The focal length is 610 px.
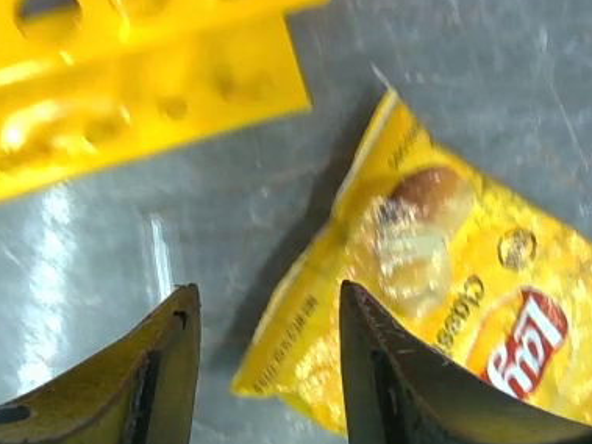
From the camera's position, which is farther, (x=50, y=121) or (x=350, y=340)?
(x=50, y=121)

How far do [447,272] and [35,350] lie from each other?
216 mm

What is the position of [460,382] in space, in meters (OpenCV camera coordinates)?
(0.023, 0.023, 0.088)

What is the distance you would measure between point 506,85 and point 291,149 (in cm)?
12.8

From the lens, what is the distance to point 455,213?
1.049ft

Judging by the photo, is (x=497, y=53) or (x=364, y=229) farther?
(x=497, y=53)

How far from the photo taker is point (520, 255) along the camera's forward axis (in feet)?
1.12

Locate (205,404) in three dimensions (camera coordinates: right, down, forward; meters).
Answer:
(-0.049, 0.097, 0.326)

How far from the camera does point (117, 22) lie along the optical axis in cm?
20.9

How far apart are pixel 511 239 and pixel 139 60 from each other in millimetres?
217

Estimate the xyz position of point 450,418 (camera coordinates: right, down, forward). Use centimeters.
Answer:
(1.8, 2.3, 7.1)

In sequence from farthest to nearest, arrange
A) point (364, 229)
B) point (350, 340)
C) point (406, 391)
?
1. point (364, 229)
2. point (350, 340)
3. point (406, 391)

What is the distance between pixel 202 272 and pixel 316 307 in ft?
0.20

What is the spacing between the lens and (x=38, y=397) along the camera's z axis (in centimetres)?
8.1

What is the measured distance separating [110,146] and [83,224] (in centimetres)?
4.4

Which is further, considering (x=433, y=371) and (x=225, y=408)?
(x=225, y=408)

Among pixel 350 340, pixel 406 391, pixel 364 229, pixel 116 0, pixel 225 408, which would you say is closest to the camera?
pixel 406 391

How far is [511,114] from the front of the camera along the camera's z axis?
346 mm

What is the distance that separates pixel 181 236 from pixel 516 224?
18.0 cm

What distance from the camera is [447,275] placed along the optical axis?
32.7 cm

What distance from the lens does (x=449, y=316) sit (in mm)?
328

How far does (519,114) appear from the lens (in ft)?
1.14

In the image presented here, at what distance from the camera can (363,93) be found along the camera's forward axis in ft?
1.07
